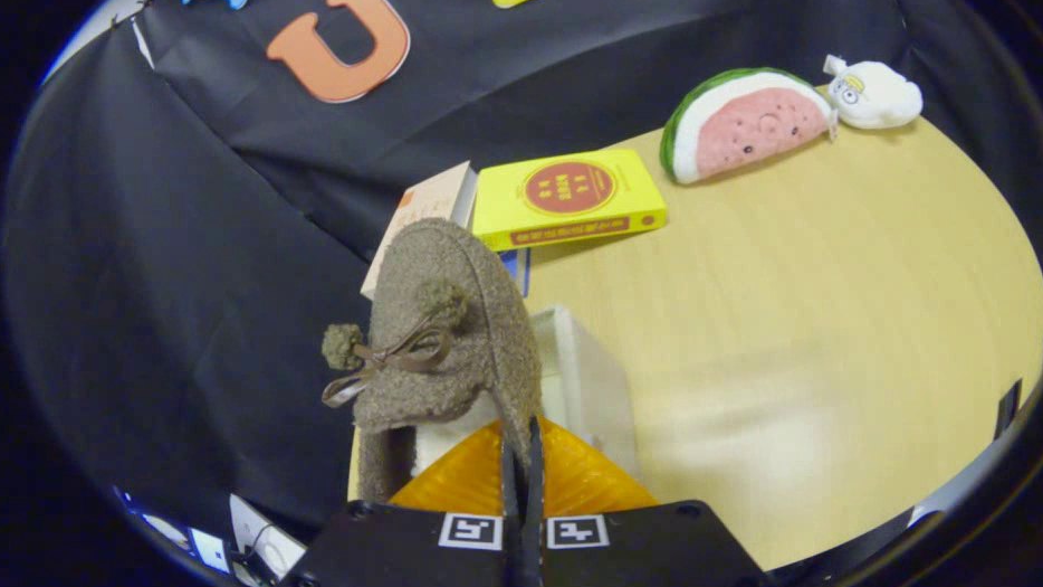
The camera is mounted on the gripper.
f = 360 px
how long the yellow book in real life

26.0cm

